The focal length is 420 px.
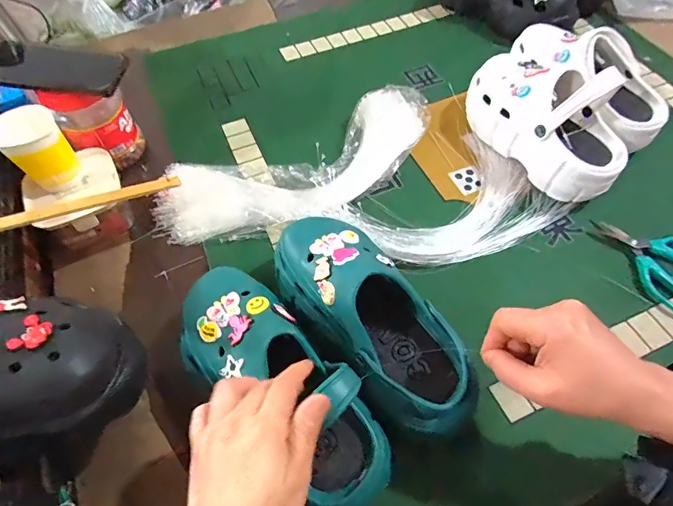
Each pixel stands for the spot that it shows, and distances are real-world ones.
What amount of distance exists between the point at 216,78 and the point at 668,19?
0.882 meters

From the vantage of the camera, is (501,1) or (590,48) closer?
(590,48)

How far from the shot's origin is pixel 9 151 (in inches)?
18.58

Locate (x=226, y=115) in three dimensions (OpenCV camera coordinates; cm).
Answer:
(-18.0, -22.5, 69.0)

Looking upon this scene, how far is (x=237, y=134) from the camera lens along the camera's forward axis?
0.657m

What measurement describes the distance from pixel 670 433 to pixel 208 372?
0.362 meters

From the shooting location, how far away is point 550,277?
0.560 m

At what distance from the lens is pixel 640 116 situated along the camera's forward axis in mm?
581

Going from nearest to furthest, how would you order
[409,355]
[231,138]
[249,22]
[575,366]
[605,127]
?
[575,366] → [409,355] → [605,127] → [231,138] → [249,22]

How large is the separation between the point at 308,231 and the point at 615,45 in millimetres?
505

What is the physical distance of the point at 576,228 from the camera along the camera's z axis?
0.556m

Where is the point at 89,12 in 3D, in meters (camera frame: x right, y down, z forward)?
(-0.573, -0.558, 0.981)

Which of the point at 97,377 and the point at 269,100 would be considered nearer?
the point at 97,377

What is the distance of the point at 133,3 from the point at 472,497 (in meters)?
1.258

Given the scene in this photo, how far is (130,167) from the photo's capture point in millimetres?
617

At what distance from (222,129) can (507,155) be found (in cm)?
43.2

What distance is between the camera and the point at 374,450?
354 millimetres

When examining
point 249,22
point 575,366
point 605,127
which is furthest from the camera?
point 249,22

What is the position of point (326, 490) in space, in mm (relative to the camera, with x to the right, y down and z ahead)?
(-8, 192, 342)

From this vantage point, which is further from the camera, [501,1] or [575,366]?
[501,1]

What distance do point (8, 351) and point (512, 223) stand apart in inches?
21.21

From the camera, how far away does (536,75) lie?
1.827 feet

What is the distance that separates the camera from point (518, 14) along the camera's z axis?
727 millimetres
